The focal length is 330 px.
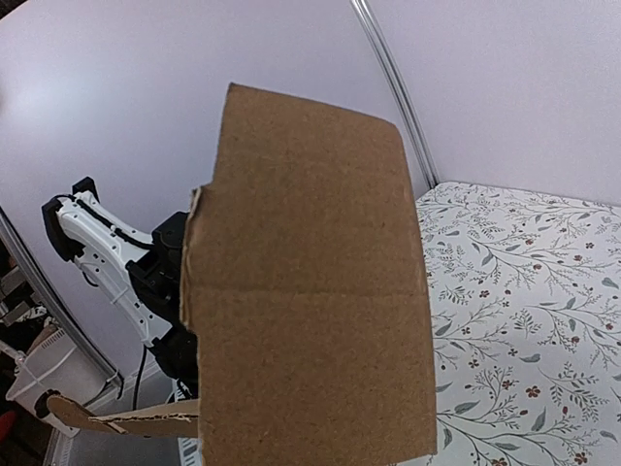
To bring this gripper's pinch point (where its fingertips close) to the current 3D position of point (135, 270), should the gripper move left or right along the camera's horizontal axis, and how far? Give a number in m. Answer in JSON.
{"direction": "left", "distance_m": 0.195}

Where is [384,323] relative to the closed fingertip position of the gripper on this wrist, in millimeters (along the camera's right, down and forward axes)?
(13, -35, -32)

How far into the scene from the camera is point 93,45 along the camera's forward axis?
1.724ft

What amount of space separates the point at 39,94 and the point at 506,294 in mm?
967

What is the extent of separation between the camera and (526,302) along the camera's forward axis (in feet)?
1.342

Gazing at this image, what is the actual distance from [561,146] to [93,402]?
4.043 ft

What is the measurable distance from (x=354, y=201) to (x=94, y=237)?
0.404m

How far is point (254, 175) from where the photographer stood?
64 mm

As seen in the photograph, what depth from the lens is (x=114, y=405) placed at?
61.5 cm

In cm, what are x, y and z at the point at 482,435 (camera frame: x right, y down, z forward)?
(18.9, 22.6, 28.4)

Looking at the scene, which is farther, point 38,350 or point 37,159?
point 38,350

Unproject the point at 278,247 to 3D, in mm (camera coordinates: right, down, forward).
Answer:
(-6, 3, 60)

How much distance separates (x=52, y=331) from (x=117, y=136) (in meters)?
0.720

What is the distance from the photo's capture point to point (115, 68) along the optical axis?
0.562 metres

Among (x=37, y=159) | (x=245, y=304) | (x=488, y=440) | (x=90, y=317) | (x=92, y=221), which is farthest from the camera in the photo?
(x=90, y=317)

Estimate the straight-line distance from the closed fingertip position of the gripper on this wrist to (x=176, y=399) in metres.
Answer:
0.610

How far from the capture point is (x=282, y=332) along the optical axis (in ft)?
0.175

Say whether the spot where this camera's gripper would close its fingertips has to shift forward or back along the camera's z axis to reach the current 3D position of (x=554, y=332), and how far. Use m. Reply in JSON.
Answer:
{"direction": "forward", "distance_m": 0.247}

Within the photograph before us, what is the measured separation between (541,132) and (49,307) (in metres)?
1.135

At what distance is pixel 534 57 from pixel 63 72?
0.947 meters

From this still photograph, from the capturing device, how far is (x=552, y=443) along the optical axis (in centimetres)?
22.9

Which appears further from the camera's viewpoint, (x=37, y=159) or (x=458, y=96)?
(x=458, y=96)

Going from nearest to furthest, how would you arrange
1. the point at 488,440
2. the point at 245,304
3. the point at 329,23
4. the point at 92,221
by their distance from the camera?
1. the point at 245,304
2. the point at 488,440
3. the point at 92,221
4. the point at 329,23

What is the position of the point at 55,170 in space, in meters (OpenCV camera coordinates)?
(-0.544, -0.129, 0.550)

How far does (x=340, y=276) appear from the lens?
61mm

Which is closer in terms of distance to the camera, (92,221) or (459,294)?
(92,221)

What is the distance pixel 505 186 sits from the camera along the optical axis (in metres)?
0.710
